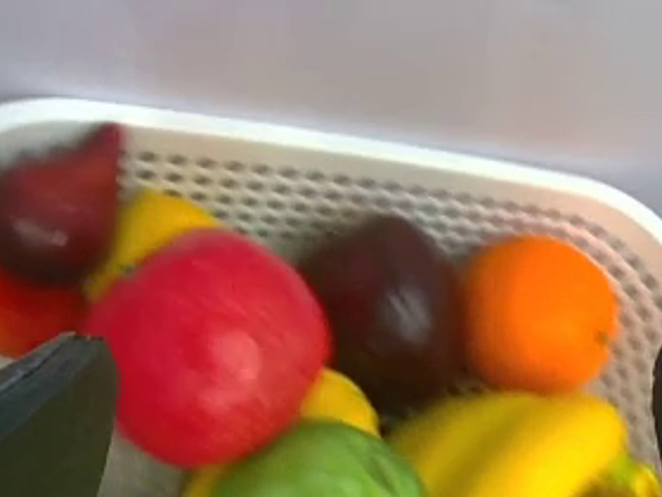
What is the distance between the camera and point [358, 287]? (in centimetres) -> About 37.9 centimetres.
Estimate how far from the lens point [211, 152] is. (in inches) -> About 14.8 inches.
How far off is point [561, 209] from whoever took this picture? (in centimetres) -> About 42.0 centimetres.
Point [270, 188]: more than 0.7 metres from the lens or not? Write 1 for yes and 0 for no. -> 0
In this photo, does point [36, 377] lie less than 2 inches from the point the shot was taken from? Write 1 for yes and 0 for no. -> 0
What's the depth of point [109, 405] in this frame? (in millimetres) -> About 153 millimetres.
